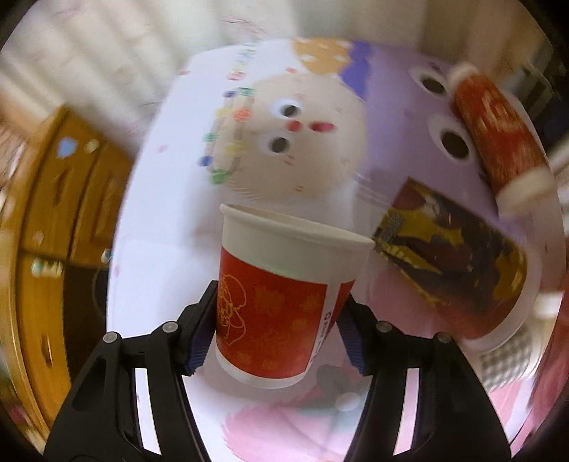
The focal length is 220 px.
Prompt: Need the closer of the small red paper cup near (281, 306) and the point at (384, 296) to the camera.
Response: small red paper cup near (281, 306)

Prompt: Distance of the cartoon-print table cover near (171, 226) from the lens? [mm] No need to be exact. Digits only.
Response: 193

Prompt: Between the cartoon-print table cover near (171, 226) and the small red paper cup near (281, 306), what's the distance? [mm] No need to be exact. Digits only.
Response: 159

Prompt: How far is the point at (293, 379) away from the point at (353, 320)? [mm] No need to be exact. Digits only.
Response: 42

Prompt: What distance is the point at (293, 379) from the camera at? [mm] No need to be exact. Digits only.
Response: 87

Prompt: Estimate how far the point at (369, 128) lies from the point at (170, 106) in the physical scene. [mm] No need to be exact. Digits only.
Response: 252

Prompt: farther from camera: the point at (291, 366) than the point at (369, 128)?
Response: No.

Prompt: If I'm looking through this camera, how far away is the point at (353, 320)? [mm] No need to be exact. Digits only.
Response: 83

